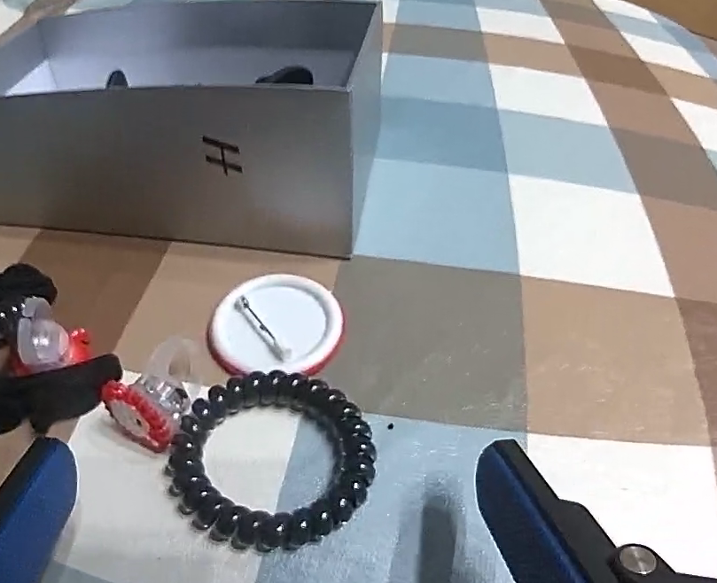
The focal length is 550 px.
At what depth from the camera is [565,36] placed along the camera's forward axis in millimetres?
364

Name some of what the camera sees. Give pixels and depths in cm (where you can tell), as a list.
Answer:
- open grey box (167,140): 16.3 cm
- red-rimmed white pin badge (276,333): 16.4 cm
- black spiral hair tie (272,462)

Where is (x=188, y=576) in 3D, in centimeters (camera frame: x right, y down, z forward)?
(-3.9, 6.9, 11.4)

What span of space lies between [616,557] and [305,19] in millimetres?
226

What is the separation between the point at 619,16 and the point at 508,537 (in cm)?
49.7

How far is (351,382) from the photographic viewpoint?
0.156 meters

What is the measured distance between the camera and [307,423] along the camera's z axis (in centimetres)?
14.7

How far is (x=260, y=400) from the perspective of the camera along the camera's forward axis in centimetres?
14.8

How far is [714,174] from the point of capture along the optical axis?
244mm

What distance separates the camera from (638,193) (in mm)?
226

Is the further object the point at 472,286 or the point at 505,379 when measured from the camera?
the point at 472,286

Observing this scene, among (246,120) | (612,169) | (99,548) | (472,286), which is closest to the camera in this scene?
(99,548)

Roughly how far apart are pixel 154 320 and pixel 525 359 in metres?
0.119

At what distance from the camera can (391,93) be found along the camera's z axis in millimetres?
282

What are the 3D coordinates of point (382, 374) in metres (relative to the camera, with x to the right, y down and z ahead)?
(0.007, 0.024, 0.158)

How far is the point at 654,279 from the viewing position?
189mm

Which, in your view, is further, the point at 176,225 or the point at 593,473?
the point at 176,225

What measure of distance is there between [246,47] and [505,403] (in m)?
0.190
